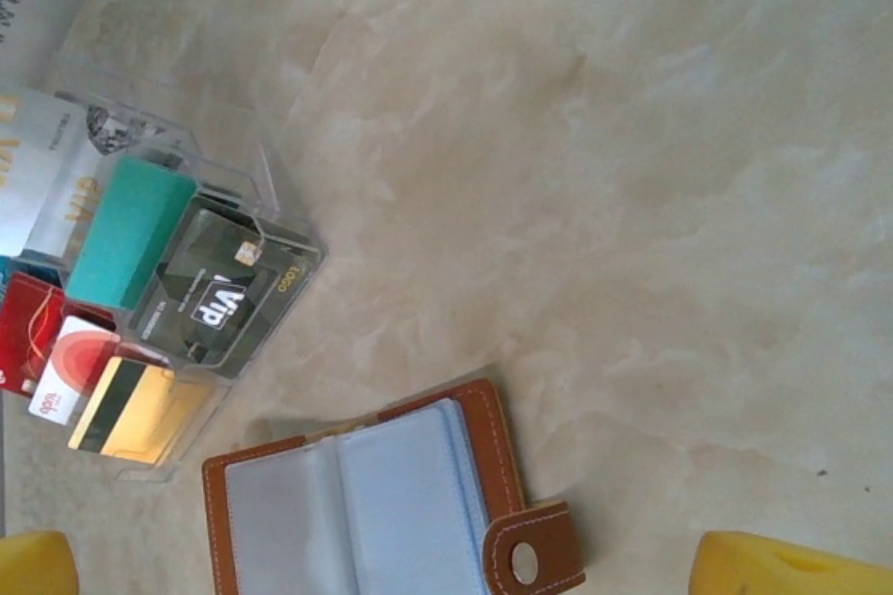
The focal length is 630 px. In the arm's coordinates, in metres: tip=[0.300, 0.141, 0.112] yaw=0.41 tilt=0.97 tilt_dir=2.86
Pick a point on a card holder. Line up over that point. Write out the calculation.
Card holder: pixel (365, 536)
Where the gripper would land: (681, 489)
Gap right in the image: about -0.111 m
Gap up in the image: about -0.027 m
Image right, in the arm's axes = (cos(yaw), sin(yaw)) = (cos(0.41), sin(0.41)) = (0.917, 0.399)
Image up, in the arm's axes = (-sin(yaw), cos(yaw)) = (-0.399, 0.917)
Move = gap right * image right + gap up * image up = -0.111 * (0.917, 0.399) + (-0.027) * (-0.399, 0.917) = (-0.091, -0.069) m
Target = tip + move = (0.300, 0.141) + (-0.091, -0.069) = (0.209, 0.072) m
Distance to move = sqrt((-0.091)^2 + (-0.069)^2) = 0.114 m
Already lined up (within 0.02 m)? 0.114 >= 0.02, so no
